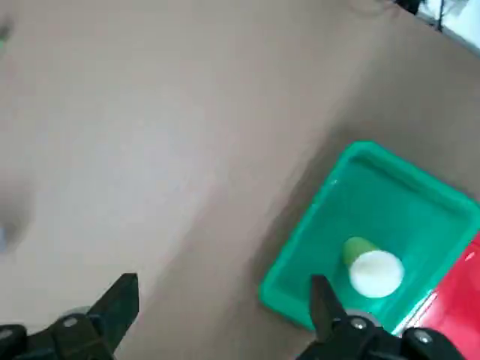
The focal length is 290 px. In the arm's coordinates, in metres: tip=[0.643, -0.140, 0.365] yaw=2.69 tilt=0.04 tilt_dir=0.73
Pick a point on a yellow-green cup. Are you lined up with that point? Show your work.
Yellow-green cup: at (369, 268)
Spot straight below the gripper: (242, 182)
Offset right in the picture ≈ 0.174 m
Offset up in the picture ≈ -0.104 m
Picture right, in the arm's axes = (cos(yaw), sin(yaw)) = (cos(2.69), sin(2.69)) = (-0.900, 0.436)
Picture up, in the arm's axes = (-sin(yaw), cos(yaw)) = (-0.436, -0.900)
Move = offset right × picture right + offset up × picture up = 0.174 × (-0.900, 0.436) + (-0.104) × (-0.436, -0.900) = (-0.111, 0.169) m
New position = tip + move = (0.643, -0.140) + (-0.111, 0.169) = (0.532, 0.029) m
Length of the move = √((-0.111)² + 0.169²) = 0.202 m
Lined up (within 0.02 m)? 0.202 ≥ 0.02, so no
